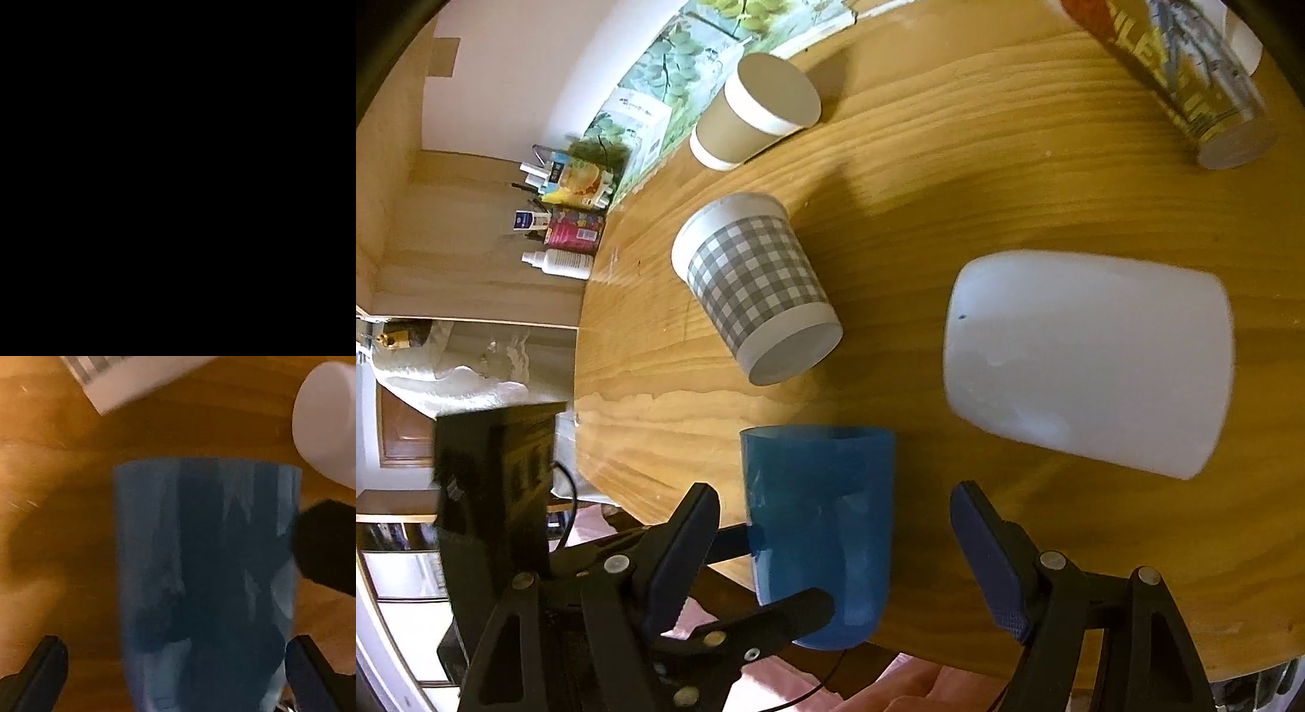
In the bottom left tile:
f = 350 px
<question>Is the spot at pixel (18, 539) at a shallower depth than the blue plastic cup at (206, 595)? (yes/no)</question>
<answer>no</answer>
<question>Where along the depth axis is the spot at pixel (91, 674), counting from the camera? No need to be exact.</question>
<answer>roughly 14 centimeters</answer>
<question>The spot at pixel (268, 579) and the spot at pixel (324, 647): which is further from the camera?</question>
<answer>the spot at pixel (324, 647)</answer>
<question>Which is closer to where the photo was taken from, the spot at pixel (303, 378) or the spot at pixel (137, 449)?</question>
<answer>the spot at pixel (137, 449)</answer>
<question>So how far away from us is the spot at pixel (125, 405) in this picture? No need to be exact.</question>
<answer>roughly 14 centimeters</answer>
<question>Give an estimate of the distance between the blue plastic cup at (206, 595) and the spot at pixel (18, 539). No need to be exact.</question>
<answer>roughly 8 centimeters</answer>
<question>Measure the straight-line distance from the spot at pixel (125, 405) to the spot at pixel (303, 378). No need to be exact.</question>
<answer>roughly 10 centimeters</answer>
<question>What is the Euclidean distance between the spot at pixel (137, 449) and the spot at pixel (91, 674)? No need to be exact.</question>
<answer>roughly 10 centimeters</answer>
